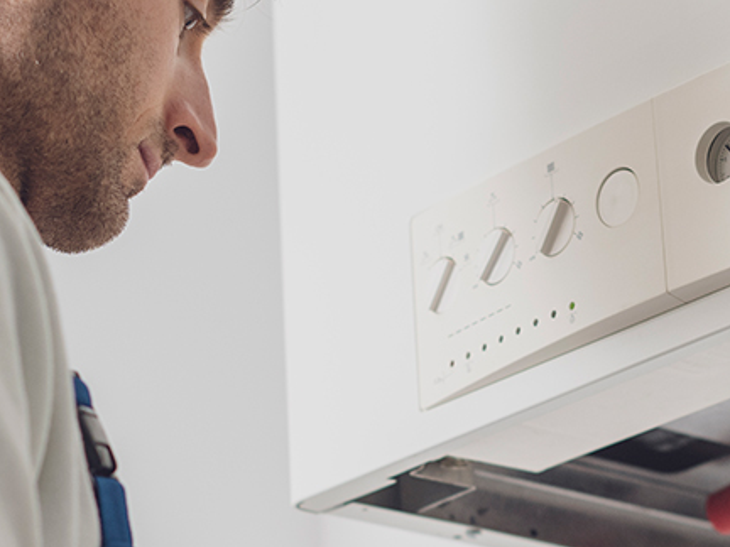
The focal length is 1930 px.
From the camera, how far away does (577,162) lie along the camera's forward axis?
1007 mm

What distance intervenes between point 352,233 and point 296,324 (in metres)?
0.07

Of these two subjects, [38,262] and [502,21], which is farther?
[502,21]

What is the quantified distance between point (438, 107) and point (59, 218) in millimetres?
308

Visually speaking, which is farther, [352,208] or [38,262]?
[352,208]

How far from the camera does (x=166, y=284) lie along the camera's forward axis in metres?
1.80

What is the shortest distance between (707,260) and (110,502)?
13.5 inches

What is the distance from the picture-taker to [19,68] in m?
0.83

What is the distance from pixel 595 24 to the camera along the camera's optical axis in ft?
3.36

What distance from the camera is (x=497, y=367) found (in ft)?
3.36

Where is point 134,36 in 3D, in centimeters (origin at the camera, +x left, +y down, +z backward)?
(10, -10, -87)

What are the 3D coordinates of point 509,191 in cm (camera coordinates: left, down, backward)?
(-8, -4, -105)

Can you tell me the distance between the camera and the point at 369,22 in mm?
1188

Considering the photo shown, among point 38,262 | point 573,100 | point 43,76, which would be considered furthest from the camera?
point 573,100

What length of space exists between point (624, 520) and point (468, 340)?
9.2 inches

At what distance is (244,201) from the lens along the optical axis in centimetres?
191

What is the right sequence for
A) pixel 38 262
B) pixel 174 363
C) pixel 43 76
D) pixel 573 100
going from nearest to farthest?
pixel 38 262, pixel 43 76, pixel 573 100, pixel 174 363

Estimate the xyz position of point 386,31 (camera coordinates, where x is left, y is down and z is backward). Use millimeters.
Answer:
(-13, -146, -1172)

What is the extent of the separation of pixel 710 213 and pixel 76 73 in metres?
0.30

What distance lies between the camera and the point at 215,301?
1834 mm

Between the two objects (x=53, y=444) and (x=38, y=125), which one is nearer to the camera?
(x=53, y=444)

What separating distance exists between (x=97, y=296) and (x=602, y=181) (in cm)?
85

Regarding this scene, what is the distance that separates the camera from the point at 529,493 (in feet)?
3.81
